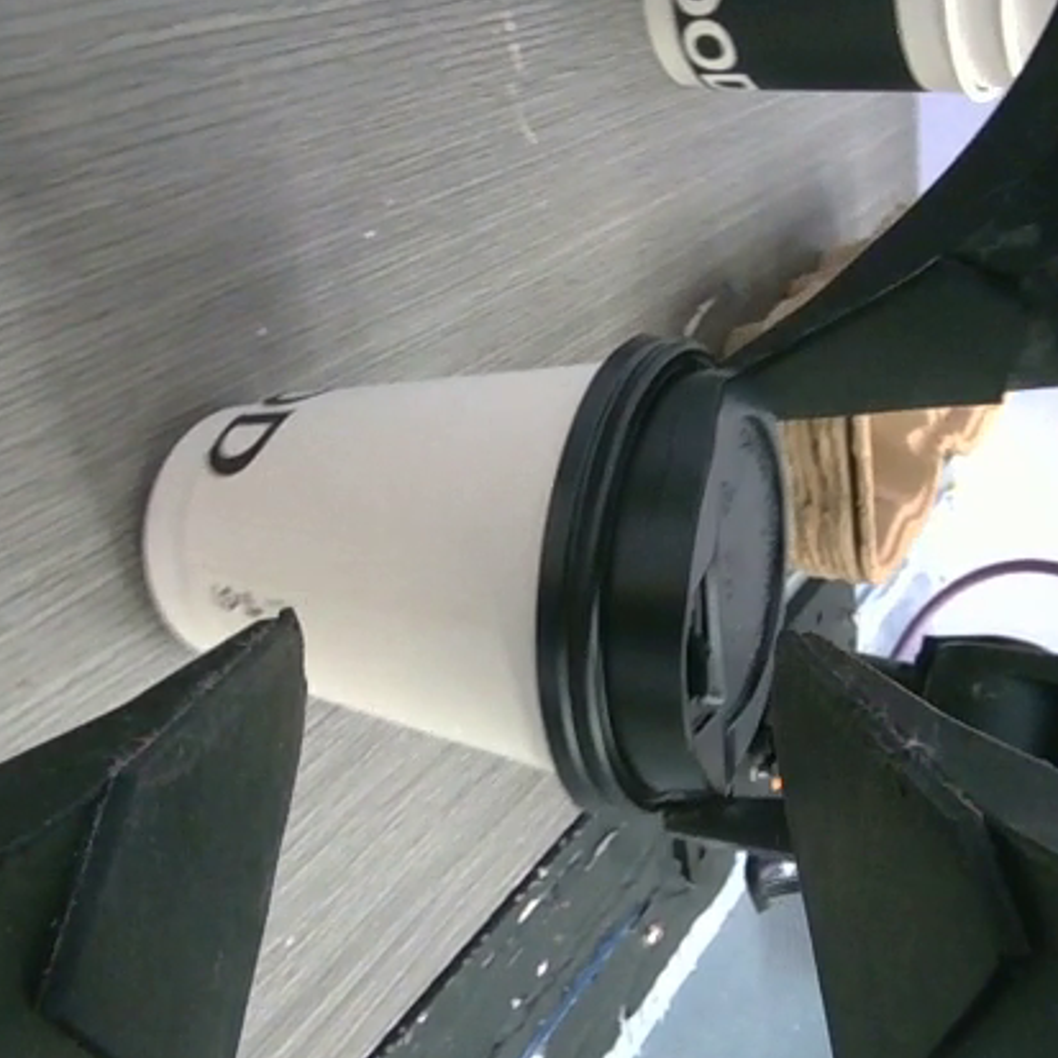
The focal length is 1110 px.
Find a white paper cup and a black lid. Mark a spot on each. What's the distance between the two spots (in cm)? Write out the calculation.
White paper cup: at (398, 508), depth ≈ 19.9 cm
Black lid: at (662, 590), depth ≈ 17.5 cm
Difference in the image plane ≈ 4.7 cm
Depth difference = 19.9 − 17.5 = 2.4 cm
Total distance = √(difference in the image plane² + depth difference²) = √(4.7² + 2.4²) = 5.3 cm
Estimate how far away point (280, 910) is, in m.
0.294
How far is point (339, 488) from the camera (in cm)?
20.9
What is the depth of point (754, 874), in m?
0.546
